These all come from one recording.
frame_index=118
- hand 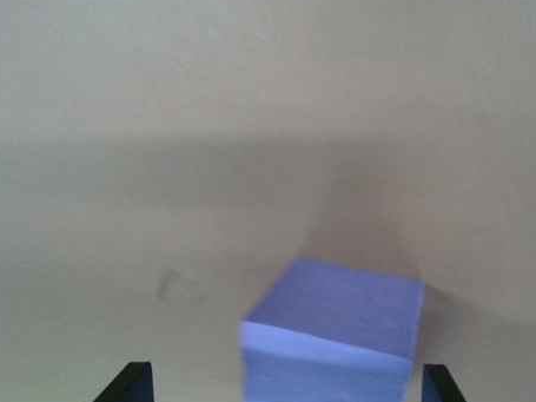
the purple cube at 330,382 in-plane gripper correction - right: 1.5 cm and up: 0.9 cm
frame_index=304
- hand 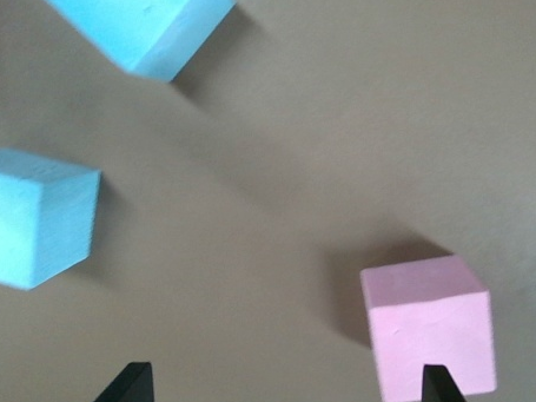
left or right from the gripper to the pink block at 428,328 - right
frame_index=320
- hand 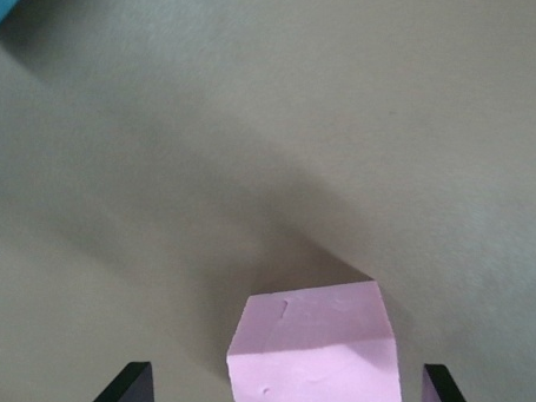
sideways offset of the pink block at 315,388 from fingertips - right: 1.0 cm
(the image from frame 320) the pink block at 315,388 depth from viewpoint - 16.7 cm
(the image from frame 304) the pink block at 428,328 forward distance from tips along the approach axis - 7.8 cm
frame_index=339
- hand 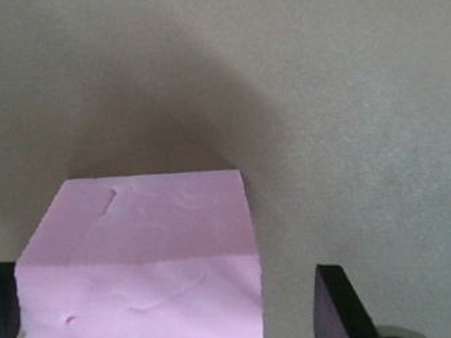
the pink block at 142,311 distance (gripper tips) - 3.2 cm
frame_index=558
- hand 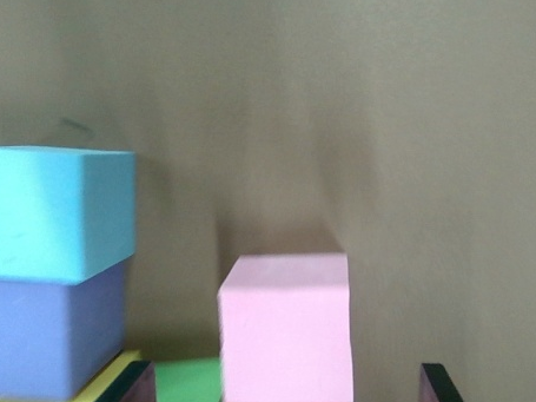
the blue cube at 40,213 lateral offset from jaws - left: 10.9 cm
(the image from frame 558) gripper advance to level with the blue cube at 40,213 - 3.8 cm
